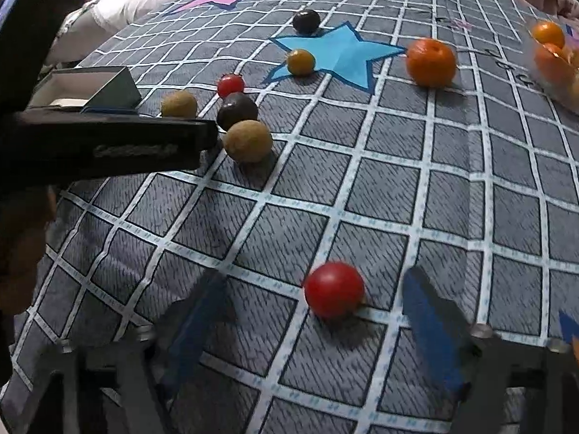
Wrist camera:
Q1. What would you say the width of the red cherry tomato at (333,290) is?
A1. 0.02 metres

Q2. The red cherry tomato at (333,290) or the orange at (430,61), which one's closer?
A2. the red cherry tomato

Q3. Please give distance of the orange at (430,61) from the red cherry tomato at (333,290).
A3. 0.17 metres

